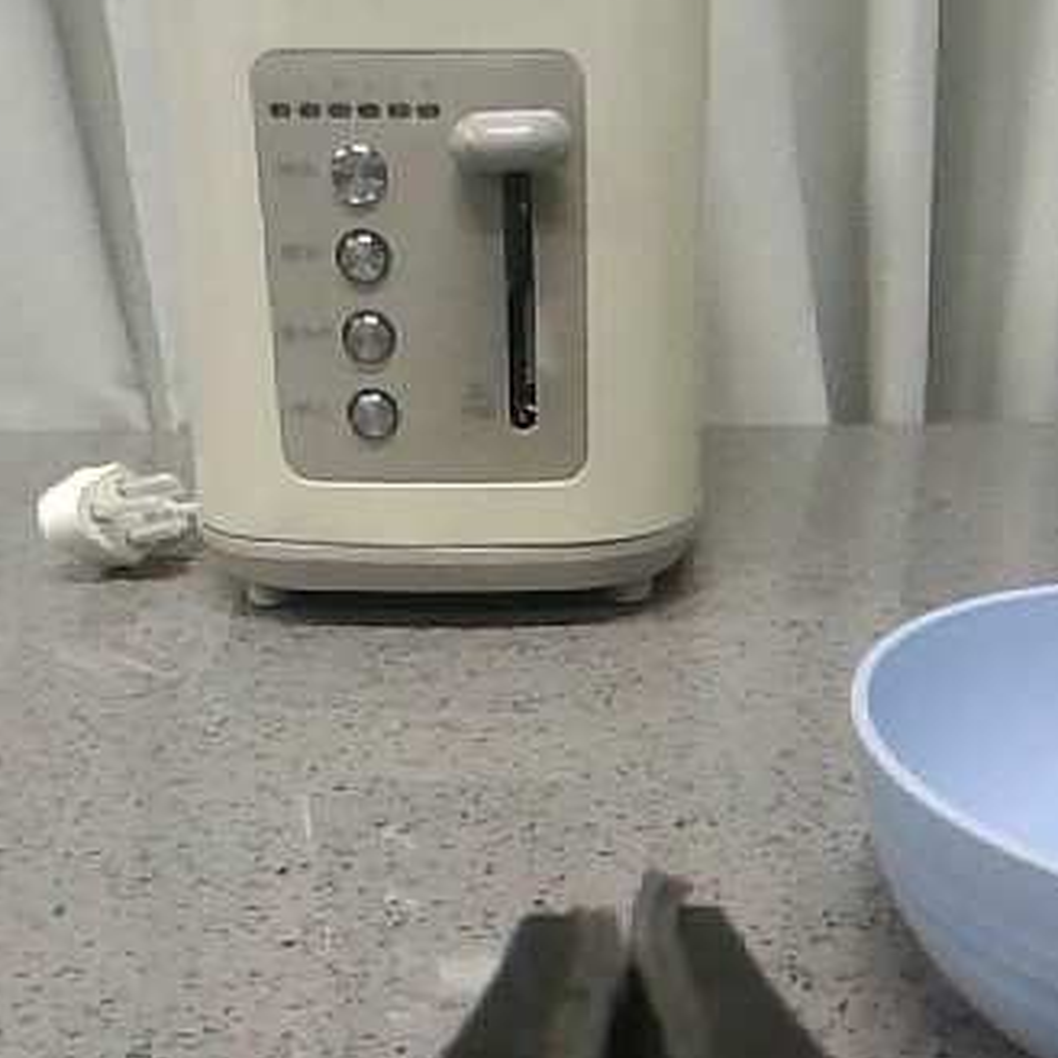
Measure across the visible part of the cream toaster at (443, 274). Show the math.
Real size ≈ 13.6 cm
Edge pixels: (185, 274), (698, 274)
Size in pixels = 698 - 185 = 513 px
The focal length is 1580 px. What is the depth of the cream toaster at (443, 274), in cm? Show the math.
Depth = focal length * real size / size in pixels = 1580 * 13.6 / 513 = 41.9 cm
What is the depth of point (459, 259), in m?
0.41
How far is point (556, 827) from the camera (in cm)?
33.9
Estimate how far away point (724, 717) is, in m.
0.39
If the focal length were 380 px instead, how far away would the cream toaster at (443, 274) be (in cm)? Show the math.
Depth = focal length * real size / size in pixels = 380 * 13.6 / 513 = 10.1 cm
